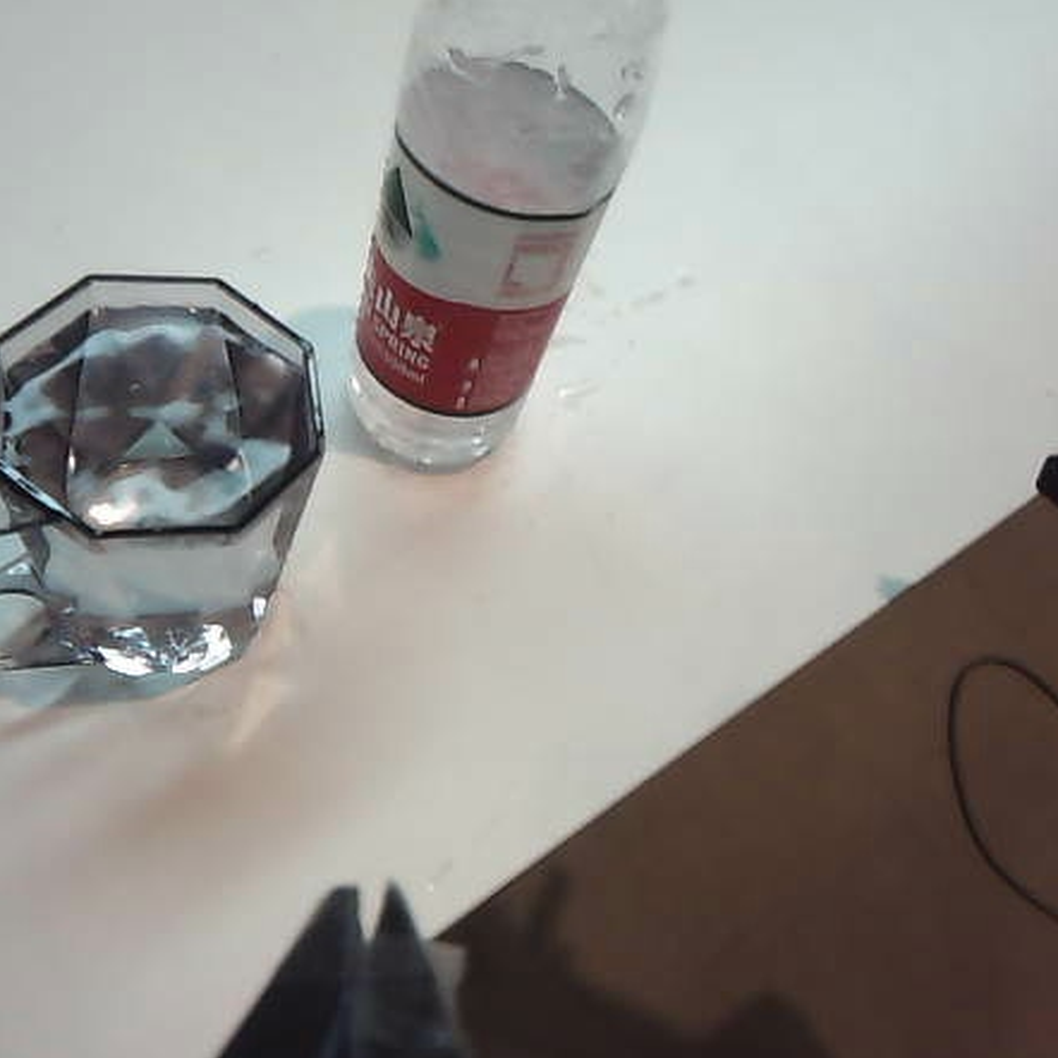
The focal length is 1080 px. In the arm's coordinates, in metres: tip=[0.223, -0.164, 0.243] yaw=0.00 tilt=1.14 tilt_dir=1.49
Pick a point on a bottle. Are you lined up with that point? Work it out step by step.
Bottle: at (530, 68)
Where the gripper would land if it went straight down: below the picture
Error right in the picture ~ 0.030 m
Error up in the picture ~ 0.219 m
Picture right, in the arm's axes = (cos(yaw), sin(yaw)) = (cos(0.00), sin(0.00)) = (1.000, 0.000)
Picture up, in the arm's axes = (-sin(yaw), cos(yaw)) = (0.000, 1.000)
Move = error right * picture right + error up * picture up = 0.030 * (1.000, 0.000) + 0.219 * (0.000, 1.000) = (0.030, 0.219) m
Goal = tip + move = (0.223, -0.164) + (0.030, 0.219) = (0.253, 0.055) m
Length of the move = sqrt(0.030**2 + 0.219**2) = 0.221 m
Lined up (within 0.02 m)? 0.221 >= 0.02, so no
